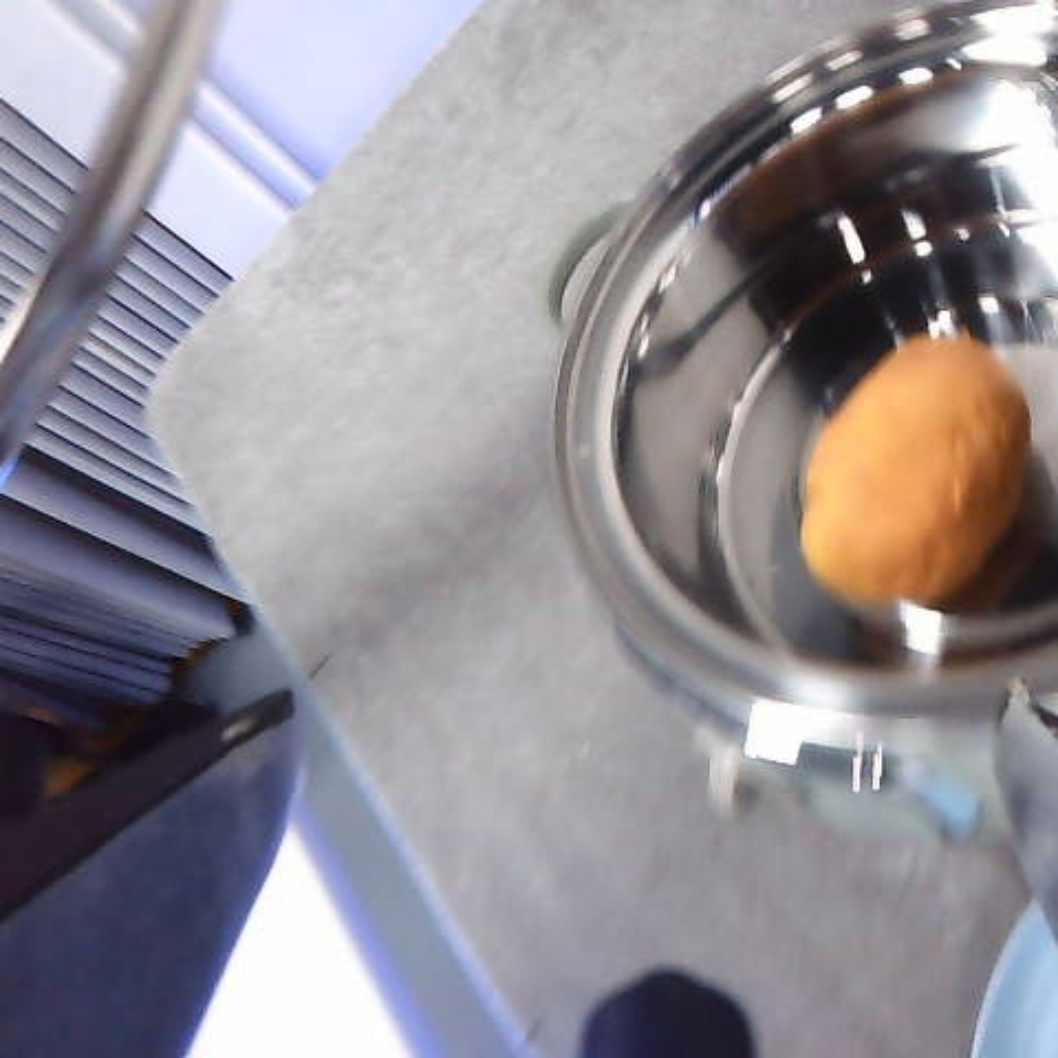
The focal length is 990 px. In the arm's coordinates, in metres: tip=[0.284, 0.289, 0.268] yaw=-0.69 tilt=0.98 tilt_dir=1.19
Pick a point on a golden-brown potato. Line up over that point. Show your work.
Golden-brown potato: pixel (915, 468)
Spot straight below the gripper: (961, 965)
Error right in the picture ≈ 0.024 m, ignoring height (the point only appears left of the landing spot because of the viewpoint)
Error up in the picture ≈ 0.122 m
Picture right, in the arm's axes = (cos(yaw), sin(yaw)) = (cos(-0.69), sin(-0.69)) = (0.771, -0.637)
Picture up, in the arm's axes = (-sin(yaw), cos(yaw)) = (0.637, 0.771)
Move = error right · picture right + error up · picture up = 0.024 · (0.771, -0.637) + 0.122 · (0.637, 0.771) = (0.096, 0.079) m
New position = tip + move = (0.284, 0.289) + (0.096, 0.079) = (0.380, 0.368) m
Length of the move = √(0.096² + 0.079²) = 0.124 m
Already lined up (within 0.02 m)? 0.124 ≥ 0.02, so no
